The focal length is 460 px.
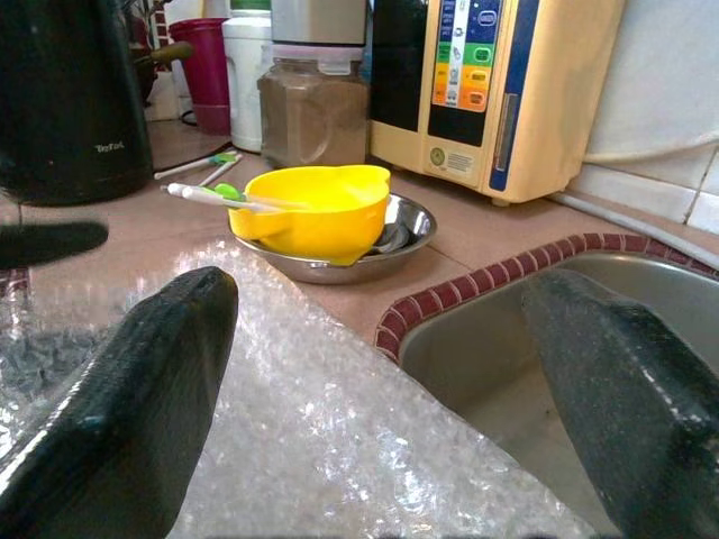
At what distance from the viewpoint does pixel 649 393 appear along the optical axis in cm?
6.2

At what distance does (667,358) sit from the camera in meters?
0.063

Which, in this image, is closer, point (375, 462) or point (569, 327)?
point (569, 327)

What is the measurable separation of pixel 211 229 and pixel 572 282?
0.359m

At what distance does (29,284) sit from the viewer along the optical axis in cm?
30.4

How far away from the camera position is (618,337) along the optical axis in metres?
0.069

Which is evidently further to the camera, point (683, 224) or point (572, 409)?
point (683, 224)

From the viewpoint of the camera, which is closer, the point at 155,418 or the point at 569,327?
the point at 155,418

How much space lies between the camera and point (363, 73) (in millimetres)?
521

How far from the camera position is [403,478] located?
0.124 metres

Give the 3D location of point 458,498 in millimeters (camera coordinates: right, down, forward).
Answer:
(27, 62, 118)

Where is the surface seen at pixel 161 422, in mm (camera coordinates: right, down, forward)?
(-28, 23, 64)

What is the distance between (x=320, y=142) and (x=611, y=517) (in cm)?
48.6

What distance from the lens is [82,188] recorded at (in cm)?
43.7

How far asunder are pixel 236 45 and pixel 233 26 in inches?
0.89

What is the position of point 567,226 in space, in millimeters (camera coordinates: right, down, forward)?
(205, -36, 436)

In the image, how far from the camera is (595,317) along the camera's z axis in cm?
7.4

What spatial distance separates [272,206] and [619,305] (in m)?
0.246

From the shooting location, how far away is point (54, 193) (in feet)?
1.409

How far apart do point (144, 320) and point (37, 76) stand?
17.03 inches

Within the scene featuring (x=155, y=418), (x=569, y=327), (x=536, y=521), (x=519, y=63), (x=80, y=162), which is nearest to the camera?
(x=155, y=418)

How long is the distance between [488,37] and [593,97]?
131 millimetres

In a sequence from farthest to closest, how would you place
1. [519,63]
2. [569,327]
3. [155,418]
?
[519,63] → [569,327] → [155,418]
